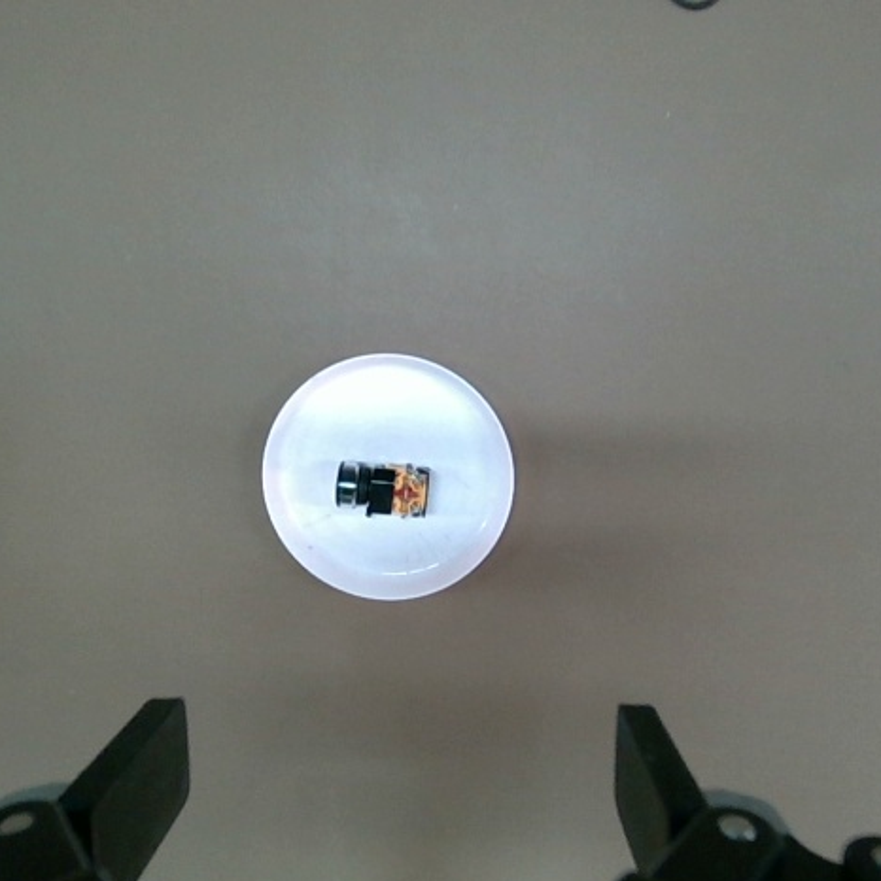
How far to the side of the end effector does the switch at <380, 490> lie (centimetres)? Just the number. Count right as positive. -4.0
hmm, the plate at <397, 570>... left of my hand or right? left
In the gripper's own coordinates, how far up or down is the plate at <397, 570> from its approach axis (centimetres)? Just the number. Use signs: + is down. 7.4
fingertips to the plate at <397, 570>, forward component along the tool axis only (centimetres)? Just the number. 39.6
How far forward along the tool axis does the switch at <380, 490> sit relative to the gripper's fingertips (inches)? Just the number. 14.4
